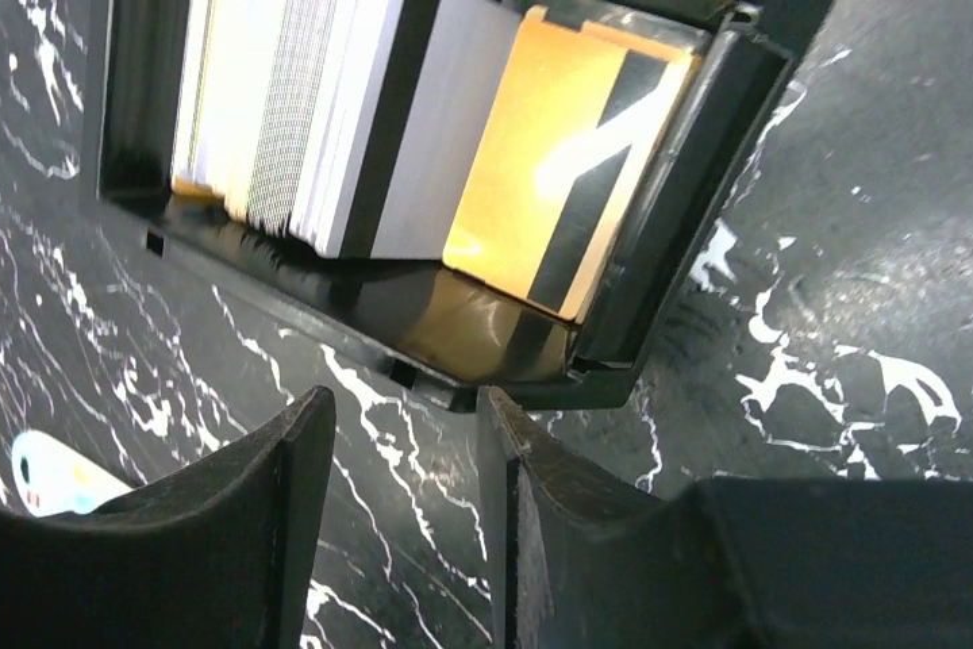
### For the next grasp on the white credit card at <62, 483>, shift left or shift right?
left

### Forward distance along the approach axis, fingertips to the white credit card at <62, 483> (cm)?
~8.6 centimeters

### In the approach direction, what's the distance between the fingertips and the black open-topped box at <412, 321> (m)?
~0.031 meters

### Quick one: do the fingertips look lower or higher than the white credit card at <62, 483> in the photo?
higher

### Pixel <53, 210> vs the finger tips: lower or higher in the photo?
higher

